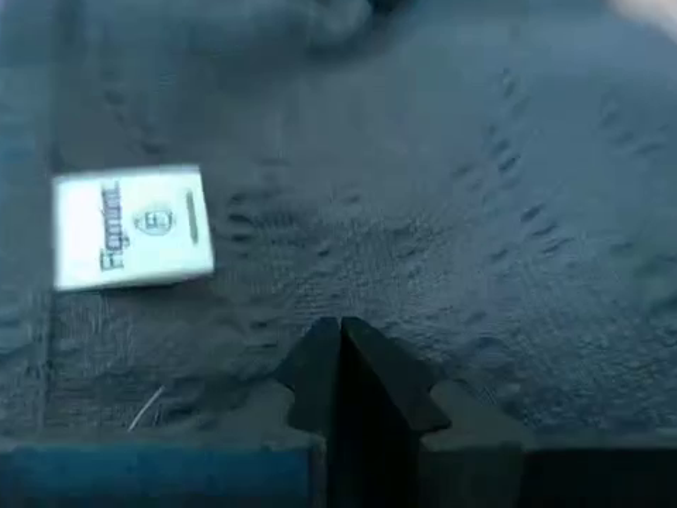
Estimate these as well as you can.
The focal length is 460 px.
Is it the spot at pixel (492, 233) or the spot at pixel (460, 103) that's farther from the camera?
=> spot at pixel (460, 103)
The spot at pixel (490, 345) or the spot at pixel (480, 218): which one is farther away from the camera?
=> spot at pixel (480, 218)
How much is the distance from the spot at pixel (460, 103) to the spot at pixel (480, 218) in cm? A rough figure will do. Just the number.
=> 6
Give me the range from the camera to the spot at pixel (467, 50). In cm, please. A rough figure will do. Just the number.
=> 23
Give me the range from the camera to the spot at pixel (122, 146). In cm, please. A rough figure will do. Just the number.
=> 18
please estimate depth for the spot at pixel (460, 354)
In cm, please. A rough figure will do. Just the number.
=> 15
